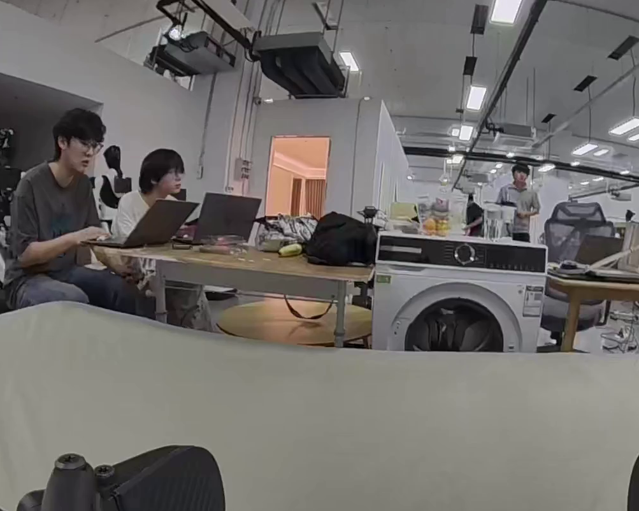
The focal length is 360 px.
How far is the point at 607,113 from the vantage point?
229.88 inches

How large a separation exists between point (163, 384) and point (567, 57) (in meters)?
8.66

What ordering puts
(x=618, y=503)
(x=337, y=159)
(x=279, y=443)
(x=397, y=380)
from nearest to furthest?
(x=618, y=503), (x=279, y=443), (x=397, y=380), (x=337, y=159)

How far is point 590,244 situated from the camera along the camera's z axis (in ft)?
4.20

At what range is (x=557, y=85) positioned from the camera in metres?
6.49

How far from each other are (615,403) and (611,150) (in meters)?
8.52

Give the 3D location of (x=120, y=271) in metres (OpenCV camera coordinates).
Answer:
(-0.903, 0.059, 1.506)

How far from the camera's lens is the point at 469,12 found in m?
5.41

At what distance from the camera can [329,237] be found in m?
1.18

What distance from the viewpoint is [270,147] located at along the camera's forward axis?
648.0 centimetres

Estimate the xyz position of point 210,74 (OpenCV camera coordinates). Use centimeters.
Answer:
(-212.2, -317.3, 598.6)

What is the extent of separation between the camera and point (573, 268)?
1.06 m

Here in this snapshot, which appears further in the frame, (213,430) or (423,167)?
(423,167)

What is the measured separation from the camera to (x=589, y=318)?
1.62m

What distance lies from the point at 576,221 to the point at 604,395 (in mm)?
1779

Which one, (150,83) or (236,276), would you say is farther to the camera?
(150,83)

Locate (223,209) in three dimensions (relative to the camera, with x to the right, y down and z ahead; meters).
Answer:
(-0.405, -0.187, 1.495)

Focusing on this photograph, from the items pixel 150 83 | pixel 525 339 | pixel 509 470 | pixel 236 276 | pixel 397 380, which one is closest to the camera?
pixel 509 470

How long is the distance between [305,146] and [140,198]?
5.09m

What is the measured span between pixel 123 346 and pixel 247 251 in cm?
64.8

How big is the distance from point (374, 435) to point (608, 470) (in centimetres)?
33.0

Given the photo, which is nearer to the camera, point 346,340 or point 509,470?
point 509,470

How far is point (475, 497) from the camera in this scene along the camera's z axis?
31.5 cm
